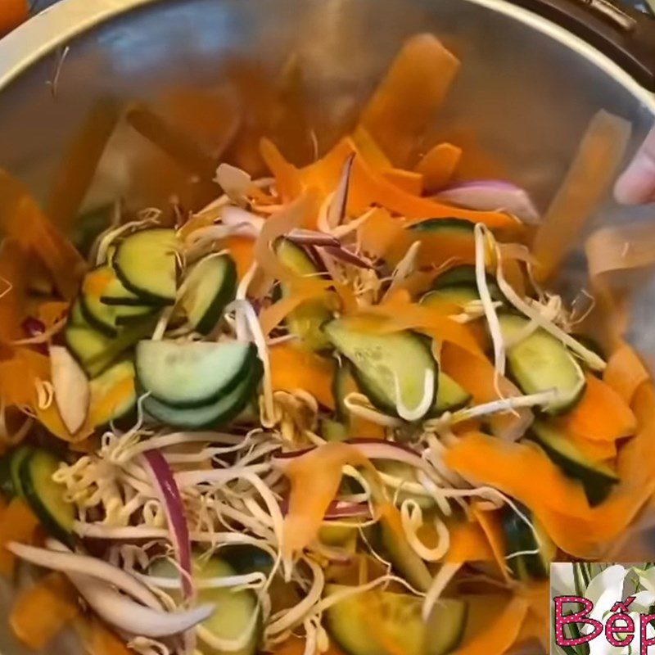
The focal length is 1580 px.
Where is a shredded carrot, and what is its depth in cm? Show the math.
Pixel: (580, 191)
Opposite edges: (537, 277), (617, 117)
Size in pixels = sqrt((617 - 537)^2 + (277 - 117)^2) = 179 px
Actual size: about 6.2 cm
Depth = focal length * actual size / size in pixels = 1580 * 6.2 / 179 = 54.7 cm
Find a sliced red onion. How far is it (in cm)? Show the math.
Pixel: (87, 570)
Opposite edges: (8, 544), (160, 604)
Size in pixels = sqrt((160 - 8)^2 + (604 - 544)^2) = 163 px
Actual size: about 5.1 cm
Depth = focal length * actual size / size in pixels = 1580 * 5.1 / 163 = 49.4 cm
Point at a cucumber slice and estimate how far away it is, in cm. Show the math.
Pixel: (191, 370)
Opposite edges: (137, 374), (251, 365)
Size in pixels = sqrt((251 - 137)^2 + (374 - 365)^2) = 114 px
Actual size: about 3.7 cm
Depth = focal length * actual size / size in pixels = 1580 * 3.7 / 114 = 51.3 cm
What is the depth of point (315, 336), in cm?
52.7
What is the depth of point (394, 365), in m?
0.512
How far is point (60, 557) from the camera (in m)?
0.490
